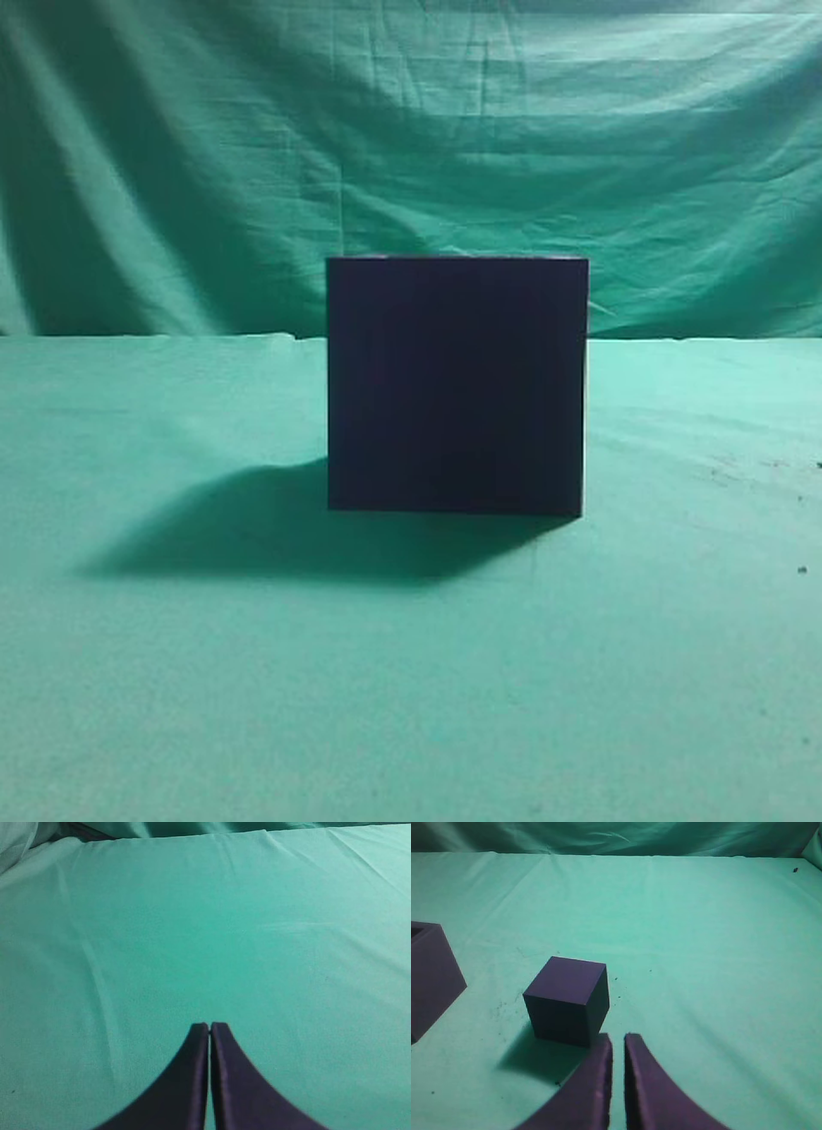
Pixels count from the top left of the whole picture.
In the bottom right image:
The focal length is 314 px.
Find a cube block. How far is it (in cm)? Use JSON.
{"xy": [568, 1002], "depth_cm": 24.0}
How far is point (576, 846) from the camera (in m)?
0.638
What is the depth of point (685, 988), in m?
0.323
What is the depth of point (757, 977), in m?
0.331
